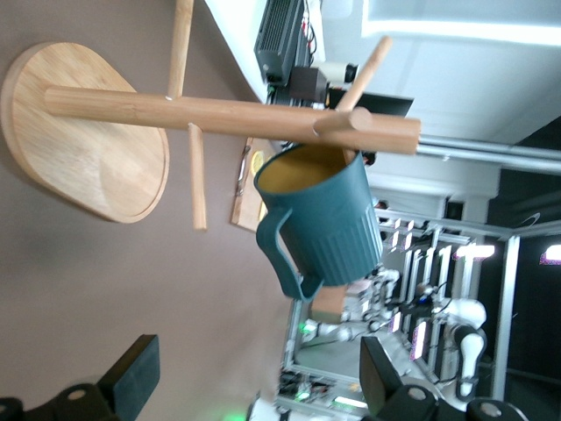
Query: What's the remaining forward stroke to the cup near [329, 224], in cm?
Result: 7.6 cm
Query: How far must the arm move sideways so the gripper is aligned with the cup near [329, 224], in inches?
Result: 1.7 in right
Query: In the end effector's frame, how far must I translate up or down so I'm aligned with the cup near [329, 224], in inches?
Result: 1.9 in up
